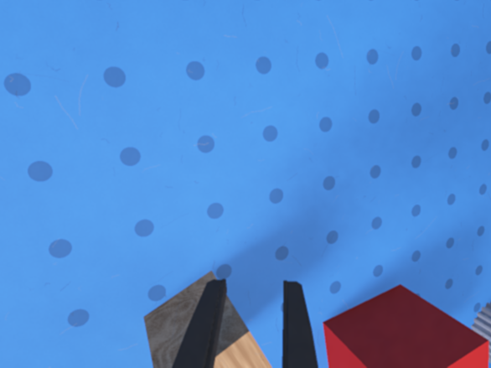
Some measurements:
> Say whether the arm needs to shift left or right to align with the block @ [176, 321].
My answer: left.
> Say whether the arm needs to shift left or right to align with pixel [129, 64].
My answer: left.
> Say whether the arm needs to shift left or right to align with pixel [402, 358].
My answer: right.
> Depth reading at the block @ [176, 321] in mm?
Depth: 144 millimetres.
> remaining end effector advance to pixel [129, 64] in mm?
48 millimetres ahead.
